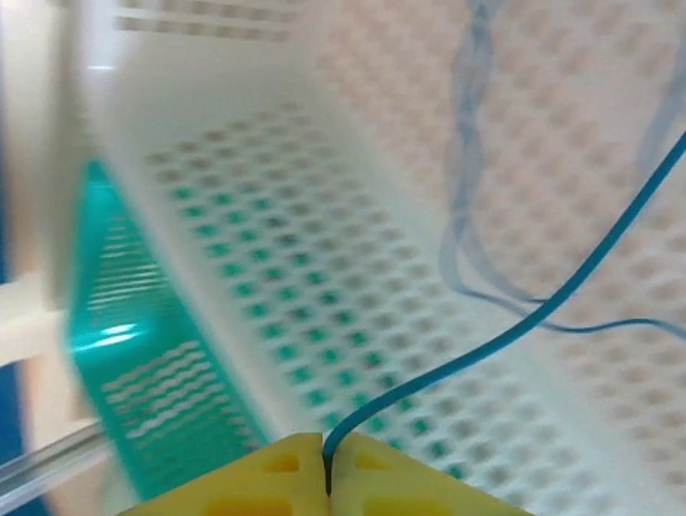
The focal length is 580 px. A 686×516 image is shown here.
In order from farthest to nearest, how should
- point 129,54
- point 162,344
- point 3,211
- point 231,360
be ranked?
point 162,344
point 3,211
point 129,54
point 231,360

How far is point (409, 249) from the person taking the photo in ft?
0.82

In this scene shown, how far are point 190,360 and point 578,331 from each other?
13.23 inches

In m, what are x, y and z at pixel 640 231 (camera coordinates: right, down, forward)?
(0.100, -0.009, 0.195)

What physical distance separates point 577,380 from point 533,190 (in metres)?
0.08

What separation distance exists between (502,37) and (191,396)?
36.5cm

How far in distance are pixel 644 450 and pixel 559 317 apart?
0.06 metres

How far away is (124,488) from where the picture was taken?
19.90 inches

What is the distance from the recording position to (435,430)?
21.9cm

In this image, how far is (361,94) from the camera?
265 millimetres

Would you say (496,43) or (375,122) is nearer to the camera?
(496,43)

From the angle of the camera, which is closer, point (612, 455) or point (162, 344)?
point (612, 455)

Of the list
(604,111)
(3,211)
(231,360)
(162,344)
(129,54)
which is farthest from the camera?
(162,344)

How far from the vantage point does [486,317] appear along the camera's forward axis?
0.792 feet

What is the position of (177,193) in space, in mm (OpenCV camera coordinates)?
(-71, -27, 242)

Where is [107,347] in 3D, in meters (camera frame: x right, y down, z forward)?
(-0.188, 0.071, 0.448)

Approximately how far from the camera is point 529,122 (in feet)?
0.69

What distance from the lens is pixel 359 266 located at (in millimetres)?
243

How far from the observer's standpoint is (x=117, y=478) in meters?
0.52

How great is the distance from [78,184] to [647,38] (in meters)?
0.33

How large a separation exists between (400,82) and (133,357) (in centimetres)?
32.7

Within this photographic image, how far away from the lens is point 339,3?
256mm

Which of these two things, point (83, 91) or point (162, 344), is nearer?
point (83, 91)
